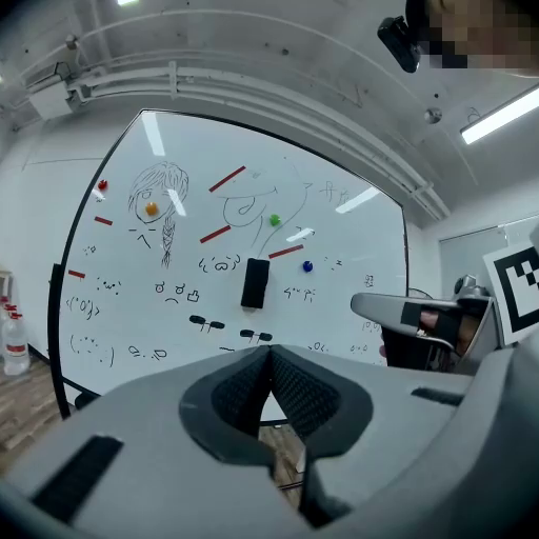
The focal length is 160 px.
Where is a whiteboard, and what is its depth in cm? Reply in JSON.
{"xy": [152, 286], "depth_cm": 31.1}
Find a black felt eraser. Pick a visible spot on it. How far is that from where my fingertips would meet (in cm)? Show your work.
Where the fingertips would meet: pixel (277, 341), depth ≈ 11.0 cm
Black felt eraser: pixel (257, 268), depth ≈ 35.6 cm
Ahead = object depth - fingertip depth = 35.6 - 11.0 = 24.6 cm
Right of the fingertips ≈ -2.8 cm
Down from the fingertips ≈ -5.2 cm
Straight-line distance = √(ahead² + right² + down²) = √(24.6² + (-2.8)² + (-5.2)²) = 25.3 cm
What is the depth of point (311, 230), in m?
0.445
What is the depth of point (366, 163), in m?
1.429
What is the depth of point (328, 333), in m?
0.423
